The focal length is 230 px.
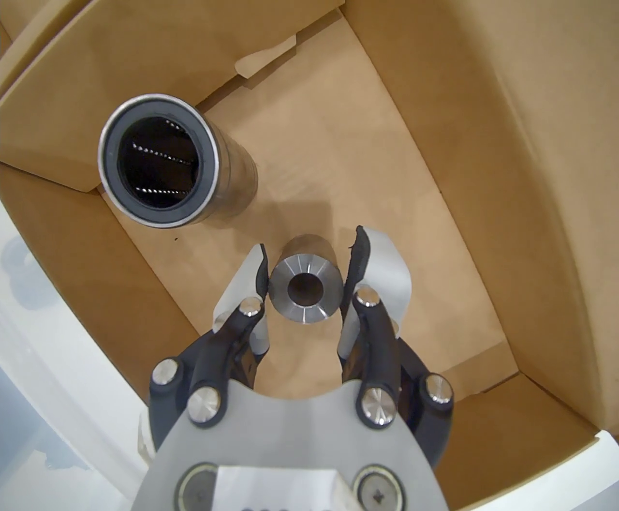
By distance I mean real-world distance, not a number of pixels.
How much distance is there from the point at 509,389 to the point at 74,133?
322 millimetres

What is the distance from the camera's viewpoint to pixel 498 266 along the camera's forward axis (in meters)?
0.117

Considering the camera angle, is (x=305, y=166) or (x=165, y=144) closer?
(x=165, y=144)

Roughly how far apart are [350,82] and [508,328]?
17.9 cm

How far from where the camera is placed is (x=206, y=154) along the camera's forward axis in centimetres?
8.4

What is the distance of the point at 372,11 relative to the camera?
0.096 metres

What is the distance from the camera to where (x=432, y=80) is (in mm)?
90

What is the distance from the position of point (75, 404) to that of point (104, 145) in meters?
0.266

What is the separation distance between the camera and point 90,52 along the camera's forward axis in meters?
0.089

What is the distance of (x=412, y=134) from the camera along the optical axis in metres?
0.128

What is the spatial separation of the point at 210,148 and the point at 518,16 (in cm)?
10.6

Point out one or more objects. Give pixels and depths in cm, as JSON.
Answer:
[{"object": "small steel bushing", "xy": [302, 290], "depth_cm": 10.9}, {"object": "linear bearing", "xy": [157, 159], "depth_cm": 10.4}]

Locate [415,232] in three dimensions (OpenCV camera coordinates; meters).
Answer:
(0.071, -0.009, 0.143)

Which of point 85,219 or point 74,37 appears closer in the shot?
point 74,37

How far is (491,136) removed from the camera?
79 mm

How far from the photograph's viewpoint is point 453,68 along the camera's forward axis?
78 mm

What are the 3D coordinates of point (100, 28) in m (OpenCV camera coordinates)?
(-0.083, -0.089, 0.083)

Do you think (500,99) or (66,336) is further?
(66,336)
